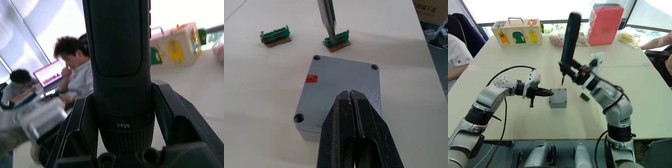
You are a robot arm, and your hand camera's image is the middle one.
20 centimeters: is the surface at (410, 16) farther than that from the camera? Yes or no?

Yes

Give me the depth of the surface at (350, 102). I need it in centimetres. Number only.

7.6

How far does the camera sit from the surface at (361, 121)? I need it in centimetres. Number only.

6.3

